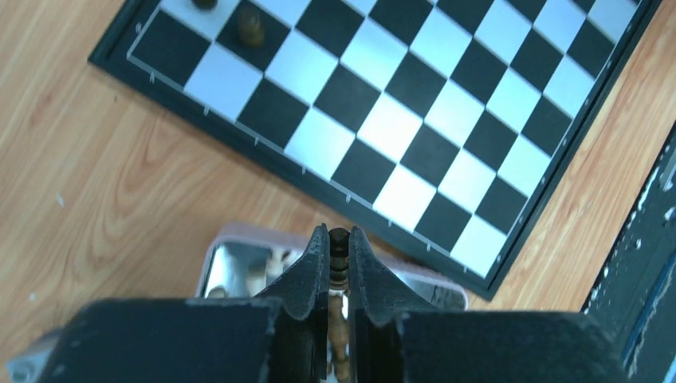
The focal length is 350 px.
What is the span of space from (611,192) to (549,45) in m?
0.150

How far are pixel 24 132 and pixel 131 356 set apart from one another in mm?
259

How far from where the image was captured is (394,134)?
9.44 inches

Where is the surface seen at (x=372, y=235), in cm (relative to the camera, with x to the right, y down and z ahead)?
(2.1, 3.0, 25.4)

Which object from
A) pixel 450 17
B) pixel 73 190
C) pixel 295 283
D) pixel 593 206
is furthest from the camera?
pixel 593 206

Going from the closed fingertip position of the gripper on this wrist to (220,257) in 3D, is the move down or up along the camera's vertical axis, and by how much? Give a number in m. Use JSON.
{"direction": "down", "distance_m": 0.026}

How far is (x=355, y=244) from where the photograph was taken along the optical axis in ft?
0.394

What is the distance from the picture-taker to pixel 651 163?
317 mm

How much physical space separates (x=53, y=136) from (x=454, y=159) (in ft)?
0.872

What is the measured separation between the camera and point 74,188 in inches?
8.64

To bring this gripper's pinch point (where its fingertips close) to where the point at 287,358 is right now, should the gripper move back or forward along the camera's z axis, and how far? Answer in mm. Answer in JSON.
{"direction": "back", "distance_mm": 109}

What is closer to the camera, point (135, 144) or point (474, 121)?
point (135, 144)

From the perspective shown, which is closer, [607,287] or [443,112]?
[443,112]

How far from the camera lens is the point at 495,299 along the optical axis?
0.955 feet

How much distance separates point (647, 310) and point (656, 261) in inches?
1.88

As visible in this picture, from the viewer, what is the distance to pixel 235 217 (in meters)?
0.242

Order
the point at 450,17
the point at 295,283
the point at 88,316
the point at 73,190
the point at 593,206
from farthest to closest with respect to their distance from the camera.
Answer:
the point at 593,206
the point at 450,17
the point at 73,190
the point at 295,283
the point at 88,316

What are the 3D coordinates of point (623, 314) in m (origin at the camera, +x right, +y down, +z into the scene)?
(0.265, 0.113, 0.323)

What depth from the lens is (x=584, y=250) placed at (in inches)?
12.12

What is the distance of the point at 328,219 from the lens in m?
0.253

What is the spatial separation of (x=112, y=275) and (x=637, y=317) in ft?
1.478

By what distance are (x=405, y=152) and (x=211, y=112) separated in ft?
0.428

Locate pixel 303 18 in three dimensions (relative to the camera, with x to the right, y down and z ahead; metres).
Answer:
(-0.026, -0.113, 0.221)

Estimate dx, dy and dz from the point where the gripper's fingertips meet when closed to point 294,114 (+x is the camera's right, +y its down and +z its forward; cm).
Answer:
(-3.1, -7.0, 7.5)

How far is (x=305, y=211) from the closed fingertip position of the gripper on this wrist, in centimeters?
10.6

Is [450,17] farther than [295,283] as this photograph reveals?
Yes

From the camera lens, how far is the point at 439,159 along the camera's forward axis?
248mm
